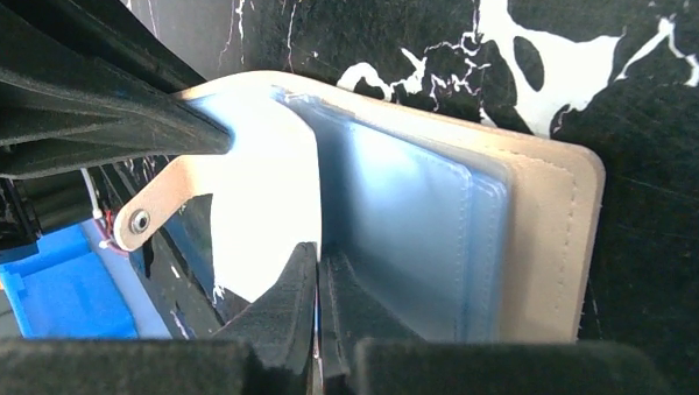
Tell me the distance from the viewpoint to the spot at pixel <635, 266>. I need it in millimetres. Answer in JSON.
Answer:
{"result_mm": 90}
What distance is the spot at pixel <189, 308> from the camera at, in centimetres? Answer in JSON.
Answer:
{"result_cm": 37.1}
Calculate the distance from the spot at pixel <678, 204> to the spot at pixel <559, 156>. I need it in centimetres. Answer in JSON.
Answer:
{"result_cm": 2.0}
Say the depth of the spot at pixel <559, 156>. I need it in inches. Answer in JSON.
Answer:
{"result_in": 3.6}
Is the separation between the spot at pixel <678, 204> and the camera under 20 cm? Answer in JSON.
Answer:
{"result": true}
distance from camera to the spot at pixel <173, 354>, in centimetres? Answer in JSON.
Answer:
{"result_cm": 3.3}
